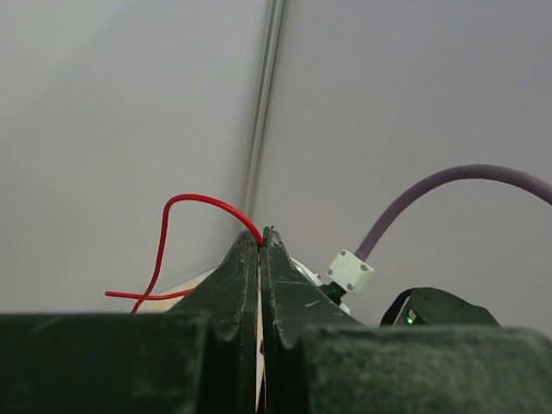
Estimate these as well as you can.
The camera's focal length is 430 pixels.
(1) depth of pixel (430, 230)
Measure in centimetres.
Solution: Roughly 79.2 centimetres.
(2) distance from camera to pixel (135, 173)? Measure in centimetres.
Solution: Roughly 79.9 centimetres.
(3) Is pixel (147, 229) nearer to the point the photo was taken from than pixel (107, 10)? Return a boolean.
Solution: False
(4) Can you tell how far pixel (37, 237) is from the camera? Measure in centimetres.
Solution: Roughly 70.0 centimetres.
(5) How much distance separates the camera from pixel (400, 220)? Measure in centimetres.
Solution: Roughly 82.6 centimetres.
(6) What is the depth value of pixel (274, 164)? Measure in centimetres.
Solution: Roughly 99.8 centimetres.
